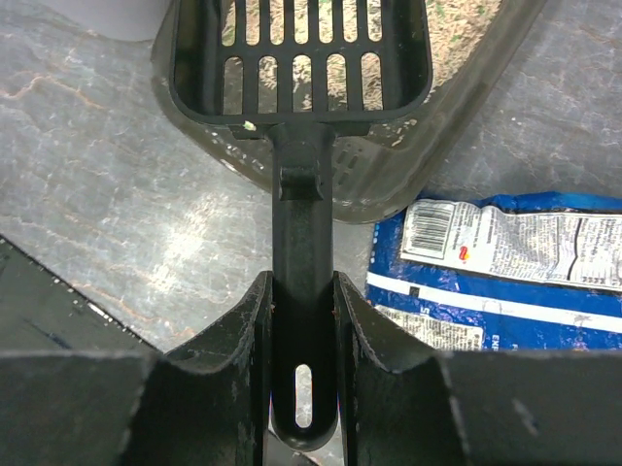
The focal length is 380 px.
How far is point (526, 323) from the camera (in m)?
0.30
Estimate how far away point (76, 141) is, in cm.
40.1
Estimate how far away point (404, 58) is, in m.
0.16
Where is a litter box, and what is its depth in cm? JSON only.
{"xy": [381, 169], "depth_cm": 30.1}
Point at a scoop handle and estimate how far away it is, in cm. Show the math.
Position in the image: (303, 317)
Opposite edges: (274, 287), (332, 287)
Apparent size = 332 - 274 = 58 px
Physical size ≈ 2.0 cm
Distance = focal length * physical size / apparent size = 380 * 2.0 / 58 = 13.1 cm
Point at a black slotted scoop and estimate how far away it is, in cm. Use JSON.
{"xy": [387, 36], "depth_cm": 16.5}
